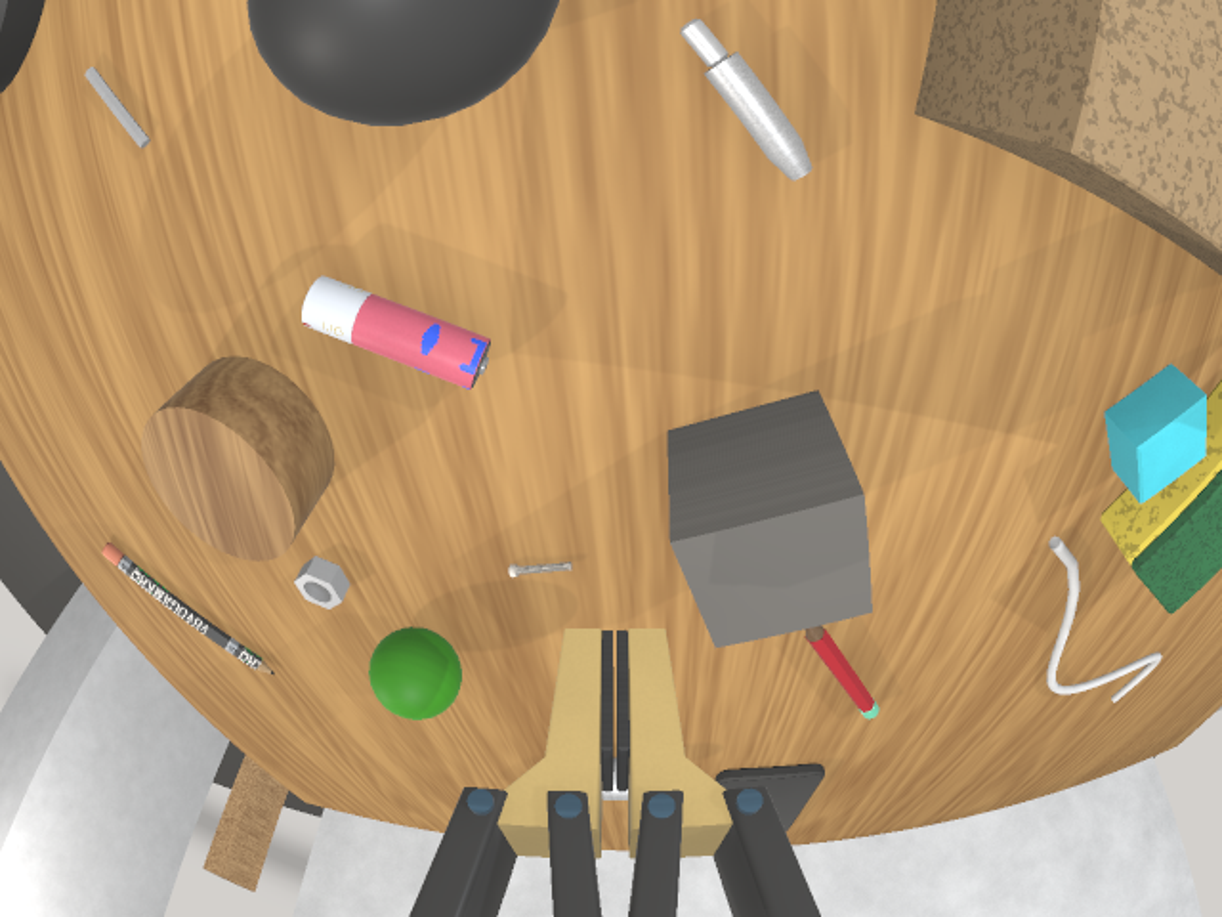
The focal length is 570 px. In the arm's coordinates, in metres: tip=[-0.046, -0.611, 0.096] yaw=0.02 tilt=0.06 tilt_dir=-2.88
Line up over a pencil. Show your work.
Pencil: at (841, 669)
Where the gripper would land: (626, 485)
Gap right in the picture ~ 0.093 m
Gap up in the picture ~ -0.092 m
Picture right, in the arm's axes = (cos(yaw), sin(yaw)) = (cos(0.02), sin(0.02)) = (1.000, 0.020)
Picture up, in the arm's axes = (-sin(yaw), cos(yaw)) = (-0.020, 1.000)
Move = gap right * picture right + gap up * picture up = 0.093 * (1.000, 0.020) + (-0.092) * (-0.020, 1.000) = (0.095, -0.090) m
New position = tip + move = (-0.046, -0.611) + (0.095, -0.090) = (0.049, -0.701) m
Length of the move = sqrt(0.095**2 + (-0.090)**2) = 0.131 m
Lined up before the move (within 0.02 m)? 0.131 >= 0.02, so no
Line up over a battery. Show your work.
Battery: at (396, 331)
Where the gripper would land: (626, 485)
Gap right in the picture ~ -0.058 m
Gap up in the picture ~ 0.057 m
Picture right, in the arm's axes = (cos(yaw), sin(yaw)) = (cos(0.02), sin(0.02)) = (1.000, 0.020)
Picture up, in the arm's axes = (-sin(yaw), cos(yaw)) = (-0.020, 1.000)
Move = gap right * picture right + gap up * picture up = -0.058 * (1.000, 0.020) + 0.057 * (-0.020, 1.000) = (-0.059, 0.056) m
New position = tip + move = (-0.046, -0.611) + (-0.059, 0.056) = (-0.105, -0.555) m
Length of the move = sqrt((-0.059)**2 + 0.056**2) = 0.081 m
Lined up before the move (within 0.02 m)? 0.081 >= 0.02, so no
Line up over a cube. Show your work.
Cube: at (768, 520)
Where the gripper would land: (626, 485)
Gap right in the picture ~ 0.032 m
Gap up in the picture ~ 0.028 m (measured parallel to the ground, though from here the point appears below the landing spot)
Picture right, in the arm's axes = (cos(yaw), sin(yaw)) = (cos(0.02), sin(0.02)) = (1.000, 0.020)
Picture up, in the arm's axes = (-sin(yaw), cos(yaw)) = (-0.020, 1.000)
Move = gap right * picture right + gap up * picture up = 0.032 * (1.000, 0.020) + 0.028 * (-0.020, 1.000) = (0.031, 0.029) m
New position = tip + move = (-0.046, -0.611) + (0.031, 0.029) = (-0.015, -0.582) m
Length of the move = sqrt(0.031**2 + 0.029**2) = 0.042 m
Lined up before the move (within 0.02 m)? 0.042 >= 0.02, so no
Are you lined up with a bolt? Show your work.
Bolt: at (539, 568)
Where the gripper would land: (626, 485)
Gap right in the picture ~ -0.031 m
Gap up in the picture ~ -0.036 m
Picture right, in the arm's axes = (cos(yaw), sin(yaw)) = (cos(0.02), sin(0.02)) = (1.000, 0.020)
Picture up, in the arm's axes = (-sin(yaw), cos(yaw)) = (-0.020, 1.000)
Move = gap right * picture right + gap up * picture up = -0.031 * (1.000, 0.020) + (-0.036) * (-0.020, 1.000) = (-0.030, -0.037) m
New position = tip + move = (-0.046, -0.611) + (-0.030, -0.037) = (-0.076, -0.648) m
Length of the move = sqrt((-0.030)**2 + (-0.037)**2) = 0.048 m
Lined up (within 0.02 m)? 0.048 >= 0.02, so no
